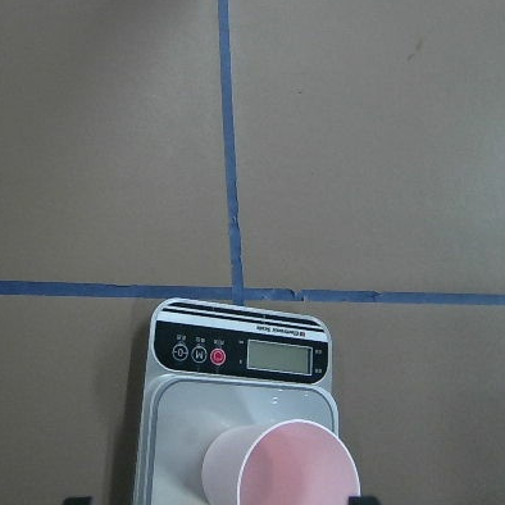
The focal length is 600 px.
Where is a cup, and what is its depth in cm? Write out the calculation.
Position in the image: (287, 463)
Edge pixels: (203, 462), (353, 462)
Size in pixels = 353 - 203 = 150 px
Physical size ≈ 9.6 cm
Depth = focal length × physical size / size in pixels = 600 × 9.6 / 150 = 38.4 cm
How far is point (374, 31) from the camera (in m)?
0.60
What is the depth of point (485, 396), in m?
0.52
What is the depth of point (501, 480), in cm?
50.8
